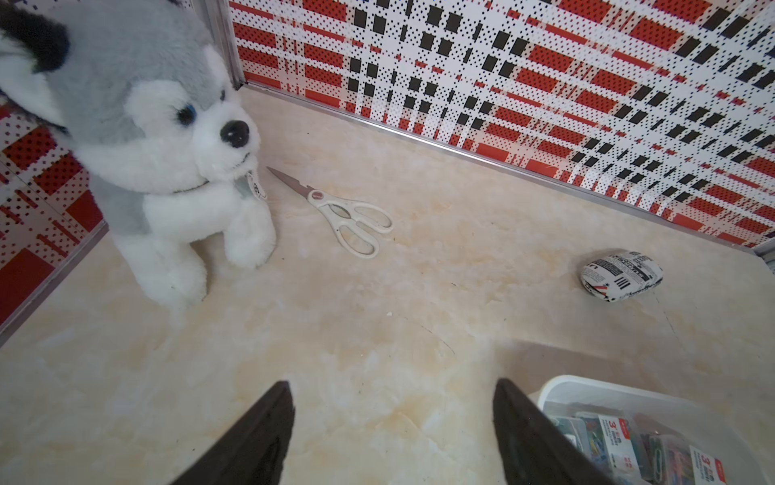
If the wrist camera were rolled a full turn about its viewing axis before the shot, which side of the scissors would the plush dog appear on, left or right?
(A) left
(B) right
Answer: A
Seen by the camera, which item is not farther right, the scissors or the plush dog?
(A) the scissors
(B) the plush dog
Answer: B
With two side-by-side cameras at this spot, which would have the smaller pixel offset between views: the plush dog or the scissors?
(A) the plush dog
(B) the scissors
Answer: B
If a point cloud filter discards everything beyond a cutoff distance, which of the scissors or the plush dog could survive while the other is cut?
(A) the scissors
(B) the plush dog
Answer: B
